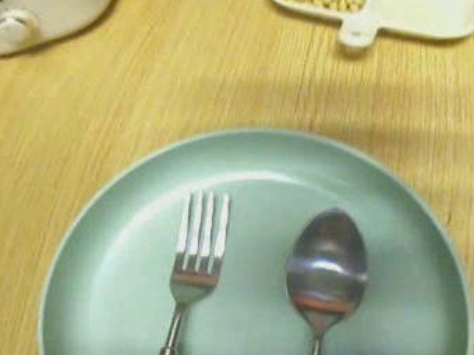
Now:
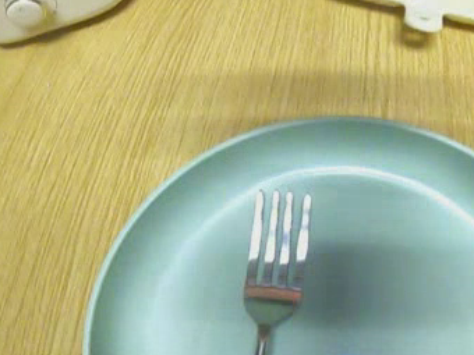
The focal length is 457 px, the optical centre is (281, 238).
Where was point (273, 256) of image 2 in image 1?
[196, 249]
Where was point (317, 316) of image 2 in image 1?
[234, 301]
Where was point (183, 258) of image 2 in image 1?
[124, 247]
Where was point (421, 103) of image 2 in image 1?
[349, 113]
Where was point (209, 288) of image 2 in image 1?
[144, 273]
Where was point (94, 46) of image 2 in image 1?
[73, 58]
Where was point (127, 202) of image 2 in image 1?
[88, 199]
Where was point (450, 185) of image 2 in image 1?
[356, 190]
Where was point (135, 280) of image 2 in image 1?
[85, 264]
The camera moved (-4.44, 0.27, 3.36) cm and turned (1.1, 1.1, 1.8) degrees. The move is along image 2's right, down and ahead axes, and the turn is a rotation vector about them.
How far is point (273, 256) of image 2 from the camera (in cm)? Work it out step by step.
Match in image 1: (196, 249)
Lens distortion: small
With the camera's turn undone = (196, 249) rotated by (-1.1, -1.1, -1.8) degrees = (187, 261)
Disparity in x = 187 - 273 = -86 px
Pixels from centre = 187 - 281 = -94 px
Depth = (focal length × move right - pixels from centre × move ahead) / disparity = (457 × (-4.44) - (-94) × 3.36) / (-86) = (-2029.08 - (-315.84)) / (-86) = -1713.24 / (-86) = 19.9 cm
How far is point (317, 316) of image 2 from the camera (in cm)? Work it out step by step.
Match in image 1: (234, 301)
Lens distortion: too large to triangulate
Depth by eye ≈ 19.2 cm
